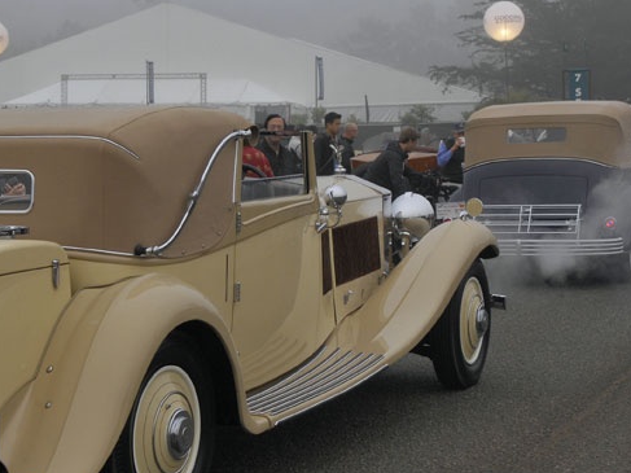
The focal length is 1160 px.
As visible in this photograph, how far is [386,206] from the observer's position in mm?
7468

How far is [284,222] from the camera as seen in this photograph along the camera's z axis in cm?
571

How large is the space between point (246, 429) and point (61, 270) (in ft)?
3.50

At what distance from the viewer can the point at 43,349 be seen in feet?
13.4

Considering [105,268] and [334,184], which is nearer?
[105,268]

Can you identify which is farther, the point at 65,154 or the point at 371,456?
the point at 371,456

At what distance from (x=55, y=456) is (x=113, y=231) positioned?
102cm

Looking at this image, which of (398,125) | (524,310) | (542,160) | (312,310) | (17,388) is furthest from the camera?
(398,125)

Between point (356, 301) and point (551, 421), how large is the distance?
4.18 ft

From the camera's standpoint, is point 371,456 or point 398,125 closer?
point 371,456

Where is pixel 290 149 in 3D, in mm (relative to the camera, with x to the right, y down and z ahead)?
(-129, -453, 6025)

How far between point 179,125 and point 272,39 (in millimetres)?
39019

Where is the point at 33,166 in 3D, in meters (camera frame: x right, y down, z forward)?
(-1.14, -0.28, 4.60)

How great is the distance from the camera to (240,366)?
16.2ft

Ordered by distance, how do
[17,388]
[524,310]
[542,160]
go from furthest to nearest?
[542,160], [524,310], [17,388]

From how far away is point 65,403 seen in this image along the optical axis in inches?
157

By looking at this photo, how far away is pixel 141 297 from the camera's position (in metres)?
4.31

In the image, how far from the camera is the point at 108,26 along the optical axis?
44.2 metres

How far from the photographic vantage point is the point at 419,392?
691cm

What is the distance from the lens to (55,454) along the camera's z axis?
3879 millimetres

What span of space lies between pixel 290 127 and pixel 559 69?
114ft

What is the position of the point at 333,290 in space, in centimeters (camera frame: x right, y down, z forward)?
(10, 30, 635)

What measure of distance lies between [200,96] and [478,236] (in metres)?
29.7
